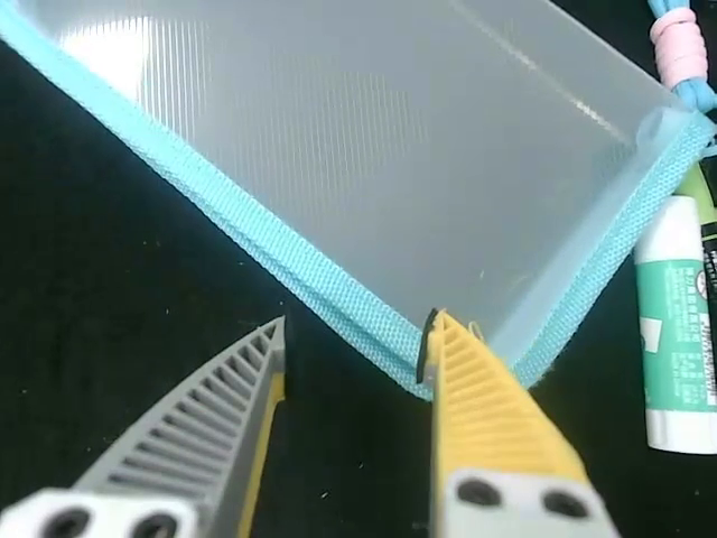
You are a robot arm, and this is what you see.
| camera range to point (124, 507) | 0.07 meters |
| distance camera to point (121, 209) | 0.18 meters |
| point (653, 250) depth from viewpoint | 0.18 meters |
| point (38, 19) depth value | 0.19 meters |
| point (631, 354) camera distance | 0.18 meters |
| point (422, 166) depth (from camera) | 0.19 meters |
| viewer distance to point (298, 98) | 0.20 meters |
